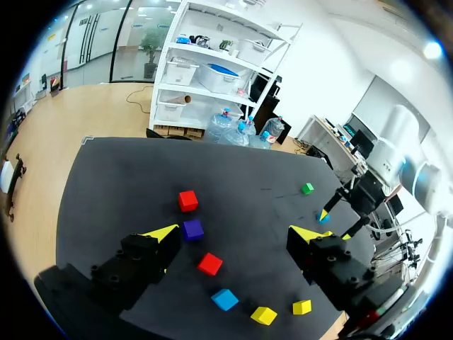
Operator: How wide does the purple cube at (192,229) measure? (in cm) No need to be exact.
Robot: 3 centimeters
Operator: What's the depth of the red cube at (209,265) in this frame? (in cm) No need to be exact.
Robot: 21 centimeters
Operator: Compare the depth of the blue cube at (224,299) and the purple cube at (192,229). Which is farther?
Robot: the purple cube
